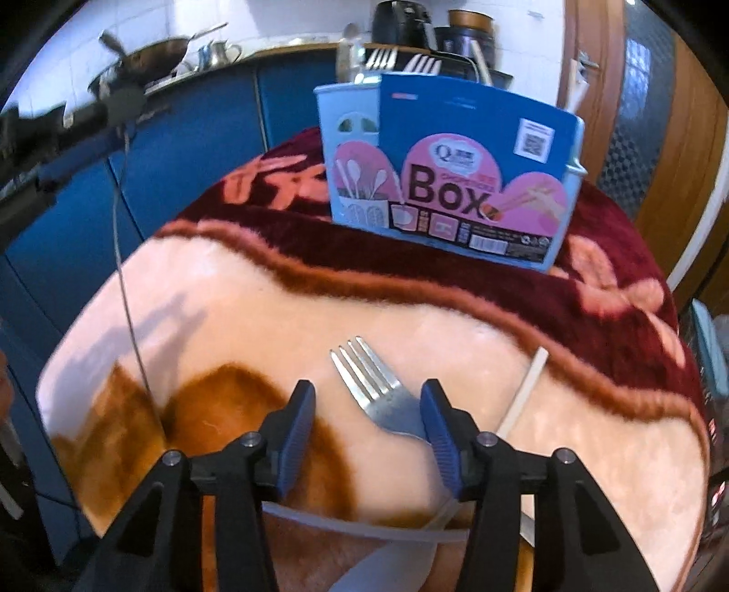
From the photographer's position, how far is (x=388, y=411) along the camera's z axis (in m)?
0.121

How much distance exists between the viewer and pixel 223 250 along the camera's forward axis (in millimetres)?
204

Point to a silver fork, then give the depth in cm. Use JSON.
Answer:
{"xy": [380, 391], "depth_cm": 12.7}

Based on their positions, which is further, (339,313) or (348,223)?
(348,223)

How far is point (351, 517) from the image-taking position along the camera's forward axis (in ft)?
0.302

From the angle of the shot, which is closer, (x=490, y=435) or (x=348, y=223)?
(x=490, y=435)

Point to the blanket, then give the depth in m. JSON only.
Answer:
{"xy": [255, 318], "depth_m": 0.158}

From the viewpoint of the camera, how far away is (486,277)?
174 mm

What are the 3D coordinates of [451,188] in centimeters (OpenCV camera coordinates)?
(5.4, -8.0, 15.8)

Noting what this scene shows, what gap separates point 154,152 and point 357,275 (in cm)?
61.6

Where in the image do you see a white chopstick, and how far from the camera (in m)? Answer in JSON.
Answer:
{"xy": [524, 391], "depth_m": 0.121}

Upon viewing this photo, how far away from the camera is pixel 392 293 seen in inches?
6.51

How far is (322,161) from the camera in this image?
12.39 inches

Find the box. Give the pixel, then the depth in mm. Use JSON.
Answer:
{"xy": [451, 168], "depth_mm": 148}

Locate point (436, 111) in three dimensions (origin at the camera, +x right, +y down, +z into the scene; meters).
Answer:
(0.042, -0.119, 0.127)

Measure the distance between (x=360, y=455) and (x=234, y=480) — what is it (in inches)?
2.50

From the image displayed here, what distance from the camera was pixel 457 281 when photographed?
0.562 ft

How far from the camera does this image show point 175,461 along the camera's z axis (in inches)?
2.37

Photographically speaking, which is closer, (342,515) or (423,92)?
(342,515)

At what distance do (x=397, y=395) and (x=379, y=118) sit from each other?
0.165m

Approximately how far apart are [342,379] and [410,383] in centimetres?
3.3
